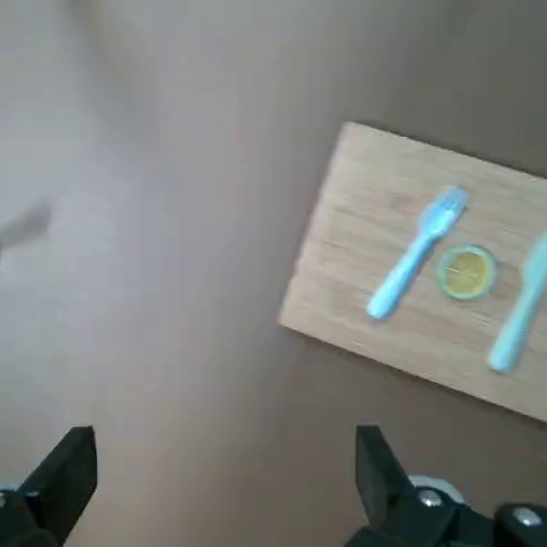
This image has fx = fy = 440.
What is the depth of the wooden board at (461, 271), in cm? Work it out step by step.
True span ≈ 24.3 cm
Opposite edges: (426, 377), (497, 165)
Apparent span = sqrt((497 - 426)^2 + (377 - 165)^2) = 224 px
Distance = focal length * true span / apparent span = 440 * 24.3 / 224 = 47.7 cm
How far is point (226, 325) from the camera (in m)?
0.555
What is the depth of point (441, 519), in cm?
8.9
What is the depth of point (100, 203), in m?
0.564
